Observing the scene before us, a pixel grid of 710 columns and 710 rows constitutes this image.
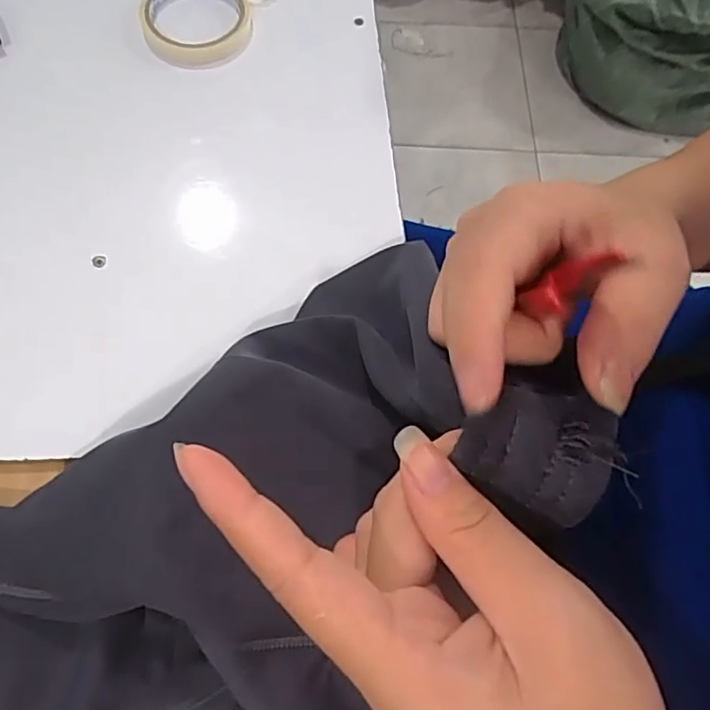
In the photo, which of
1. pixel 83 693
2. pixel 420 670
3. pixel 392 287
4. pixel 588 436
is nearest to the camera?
pixel 420 670

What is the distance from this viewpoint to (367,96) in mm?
463

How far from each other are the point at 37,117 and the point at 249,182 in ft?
0.586

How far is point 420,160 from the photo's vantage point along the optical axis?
1340 mm

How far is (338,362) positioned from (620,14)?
1.284 meters

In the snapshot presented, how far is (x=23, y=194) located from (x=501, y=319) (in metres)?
0.420

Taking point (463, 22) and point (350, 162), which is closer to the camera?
point (350, 162)

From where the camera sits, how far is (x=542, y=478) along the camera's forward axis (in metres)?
0.184

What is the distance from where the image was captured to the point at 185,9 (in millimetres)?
466

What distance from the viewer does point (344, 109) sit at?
0.463 metres

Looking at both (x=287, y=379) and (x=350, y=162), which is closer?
(x=287, y=379)

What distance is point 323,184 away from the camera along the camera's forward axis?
50.1cm

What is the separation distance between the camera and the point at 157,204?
18.66 inches

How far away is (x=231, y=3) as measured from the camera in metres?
0.462

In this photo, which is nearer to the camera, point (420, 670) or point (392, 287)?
point (420, 670)

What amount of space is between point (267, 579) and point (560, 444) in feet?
0.305

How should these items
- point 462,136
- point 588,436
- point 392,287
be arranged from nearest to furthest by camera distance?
point 588,436 < point 392,287 < point 462,136

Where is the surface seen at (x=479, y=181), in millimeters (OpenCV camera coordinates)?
(285, -409, 1343)

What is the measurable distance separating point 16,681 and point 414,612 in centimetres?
22.4

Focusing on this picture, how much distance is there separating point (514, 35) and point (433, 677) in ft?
5.500

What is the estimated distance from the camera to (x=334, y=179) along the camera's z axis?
494 mm

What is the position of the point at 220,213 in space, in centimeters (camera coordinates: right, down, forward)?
(-11.9, -12.6, 49.2)

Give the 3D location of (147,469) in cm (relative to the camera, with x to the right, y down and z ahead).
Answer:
(-10.0, 5.3, 27.8)
